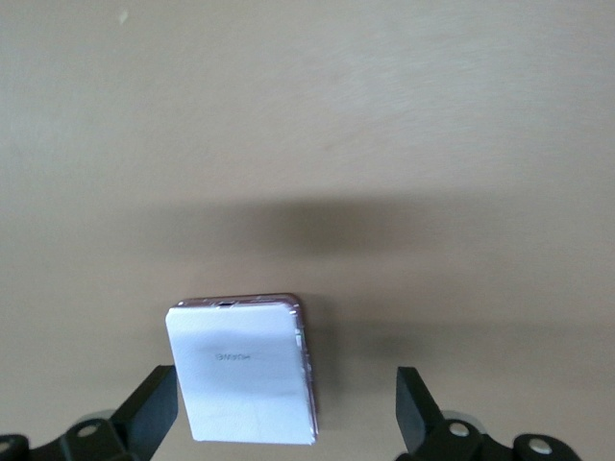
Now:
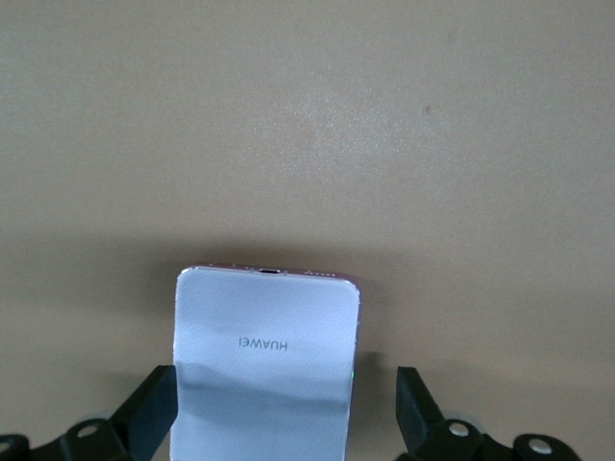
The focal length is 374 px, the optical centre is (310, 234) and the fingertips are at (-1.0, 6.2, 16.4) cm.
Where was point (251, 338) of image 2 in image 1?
[223, 354]
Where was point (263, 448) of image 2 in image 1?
[252, 428]
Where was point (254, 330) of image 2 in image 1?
[224, 348]
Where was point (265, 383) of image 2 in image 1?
[241, 384]
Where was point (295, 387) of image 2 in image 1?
[262, 385]
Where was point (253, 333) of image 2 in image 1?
[224, 350]
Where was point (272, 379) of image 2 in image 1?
[245, 380]
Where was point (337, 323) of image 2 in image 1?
[281, 336]
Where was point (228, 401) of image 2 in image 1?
[218, 397]
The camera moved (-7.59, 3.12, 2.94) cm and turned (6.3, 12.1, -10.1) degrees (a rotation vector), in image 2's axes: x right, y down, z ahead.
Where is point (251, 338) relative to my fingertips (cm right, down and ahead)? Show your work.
Same point in image 1: (223, 354)
Lens distortion: small
With the camera's turn undone = (223, 354) rotated by (-6.3, -12.1, 10.1) degrees = (101, 386)
Parallax in x = 101 - 251 = -150 px
Pixels from centre = 101 - 310 = -209 px
Depth = (focal length * move right - pixels from centre * move ahead) / parallax = (374 * (-7.59) - (-209) * 2.94) / (-150) = (-2838.66 - (-614.46)) / (-150) = -2224.2 / (-150) = 14.8 cm
Right of the camera = (x - centre x) * depth / focal length = (251 - 310) * 14.8 / 374 = -2.3 cm
Down from the camera = (y - centre y) * depth / focal length = (338 - 234) * 14.8 / 374 = 4.1 cm
Offset = (right, down, depth) - fingertips = (-2.3, 4.1, 14.8) - (-1.0, 6.2, 16.4) = (-1.3, -2.1, -1.6) cm
Between the fingers? no
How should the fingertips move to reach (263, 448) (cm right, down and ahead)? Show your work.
Same point in image 1: (252, 428)
Lens distortion: small
With the camera's turn undone = (252, 428) rotated by (-6.3, -12.1, 10.1) degrees = (117, 477)
Parallax in x = 117 - 263 = -146 px
Pixels from centre = 117 - 310 = -193 px
Depth = (focal length * move right - pixels from centre * move ahead) / parallax = (374 * (-7.59) - (-193) * 2.94) / (-146) = (-2838.66 - (-567.42)) / (-146) = -2271.24 / (-146) = 15.6 cm
Right of the camera = (x - centre x) * depth / focal length = (263 - 310) * 15.6 / 374 = -2.0 cm
Down from the camera = (y - centre y) * depth / focal length = (448 - 234) * 15.6 / 374 = 8.9 cm
Offset = (right, down, depth) - fingertips = (-2.0, 8.9, 15.6) - (-1.0, 6.2, 16.4) = (-1.0, 2.7, -0.8) cm
Between the fingers? no
